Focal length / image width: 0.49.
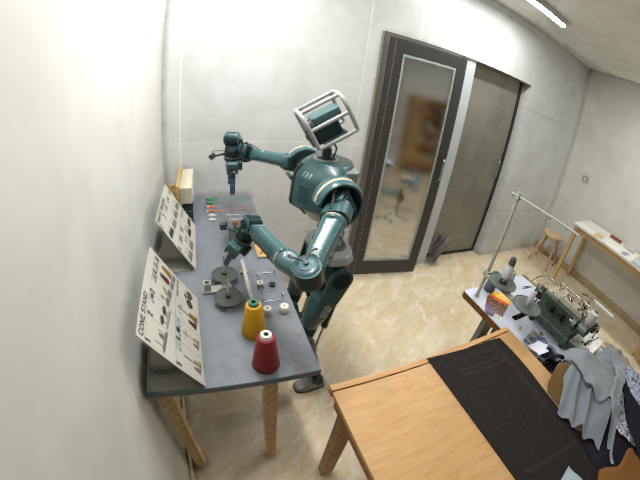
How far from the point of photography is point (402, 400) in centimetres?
92.6

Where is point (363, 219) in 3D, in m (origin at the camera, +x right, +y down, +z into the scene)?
(0.357, -0.168, 2.583)

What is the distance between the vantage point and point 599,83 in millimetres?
2536

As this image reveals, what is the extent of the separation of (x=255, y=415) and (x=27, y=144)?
1707 millimetres

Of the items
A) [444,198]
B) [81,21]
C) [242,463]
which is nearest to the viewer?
[81,21]

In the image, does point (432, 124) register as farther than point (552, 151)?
No

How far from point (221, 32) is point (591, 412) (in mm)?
2603

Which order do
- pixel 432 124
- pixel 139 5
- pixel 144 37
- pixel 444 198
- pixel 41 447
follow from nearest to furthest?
pixel 41 447 < pixel 139 5 < pixel 144 37 < pixel 432 124 < pixel 444 198

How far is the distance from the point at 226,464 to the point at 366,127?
2306 mm

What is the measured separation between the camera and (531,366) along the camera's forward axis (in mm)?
1060

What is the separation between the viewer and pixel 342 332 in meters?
2.244

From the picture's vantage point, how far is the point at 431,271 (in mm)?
3083

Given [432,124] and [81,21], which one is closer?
[81,21]

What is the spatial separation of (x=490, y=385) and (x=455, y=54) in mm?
2325

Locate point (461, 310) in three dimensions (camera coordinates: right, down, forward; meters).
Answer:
(1.262, 0.629, 2.586)

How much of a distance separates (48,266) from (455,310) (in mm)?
2805

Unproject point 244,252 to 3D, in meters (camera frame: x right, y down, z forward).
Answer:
(-0.270, 0.045, 1.110)

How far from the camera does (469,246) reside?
3525 millimetres

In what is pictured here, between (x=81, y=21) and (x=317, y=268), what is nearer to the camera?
(x=81, y=21)

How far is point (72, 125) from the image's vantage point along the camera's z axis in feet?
1.477

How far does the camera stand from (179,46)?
4.889ft

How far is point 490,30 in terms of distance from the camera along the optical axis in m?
2.027

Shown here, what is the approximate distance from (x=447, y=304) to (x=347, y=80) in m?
2.034
